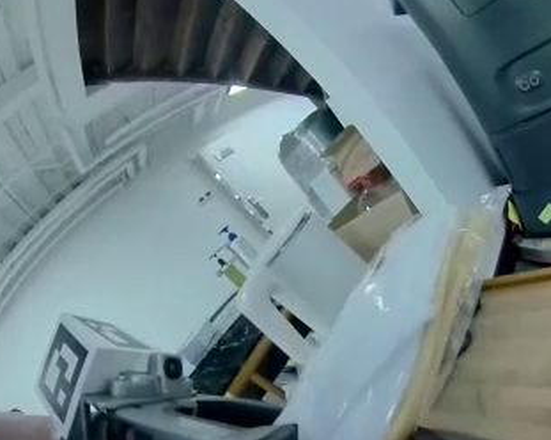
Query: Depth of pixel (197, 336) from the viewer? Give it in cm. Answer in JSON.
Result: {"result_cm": 59.3}
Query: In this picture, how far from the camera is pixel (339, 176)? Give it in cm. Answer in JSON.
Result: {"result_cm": 145.3}
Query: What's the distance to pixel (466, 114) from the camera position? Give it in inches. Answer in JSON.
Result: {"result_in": 33.9}
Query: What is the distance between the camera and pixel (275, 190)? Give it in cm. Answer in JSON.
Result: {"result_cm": 369.8}
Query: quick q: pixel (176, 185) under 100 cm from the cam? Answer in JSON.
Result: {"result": false}
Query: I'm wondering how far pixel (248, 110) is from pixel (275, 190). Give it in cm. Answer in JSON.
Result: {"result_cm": 126.4}
